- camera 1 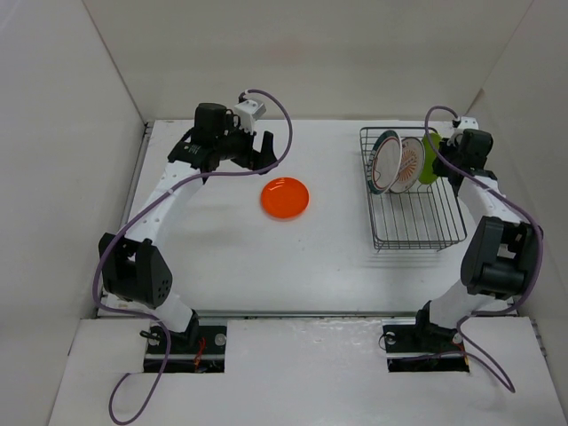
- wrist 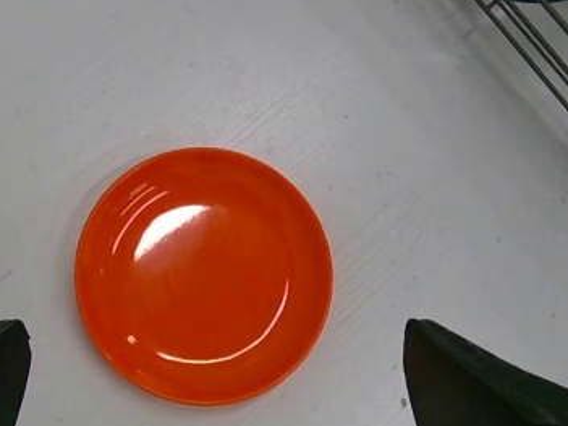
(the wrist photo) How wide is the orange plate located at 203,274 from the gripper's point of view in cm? 15.1 cm
